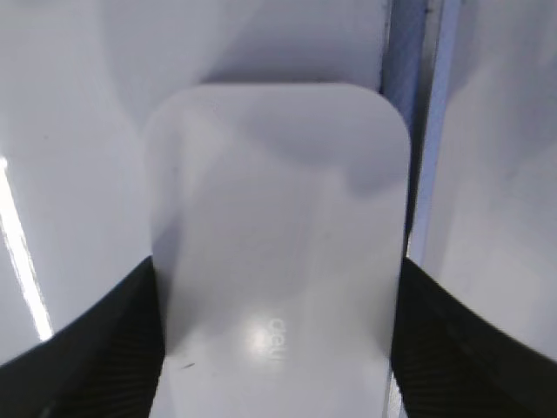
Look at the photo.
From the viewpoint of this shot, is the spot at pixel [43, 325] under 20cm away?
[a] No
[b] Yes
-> b
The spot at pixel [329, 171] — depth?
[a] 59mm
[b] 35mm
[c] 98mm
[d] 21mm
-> c
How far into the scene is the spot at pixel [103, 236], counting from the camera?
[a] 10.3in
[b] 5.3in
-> b
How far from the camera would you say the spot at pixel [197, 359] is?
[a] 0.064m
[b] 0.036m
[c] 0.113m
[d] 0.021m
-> c
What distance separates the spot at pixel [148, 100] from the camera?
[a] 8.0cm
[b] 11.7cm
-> b
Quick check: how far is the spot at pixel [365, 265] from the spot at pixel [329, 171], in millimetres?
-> 25mm
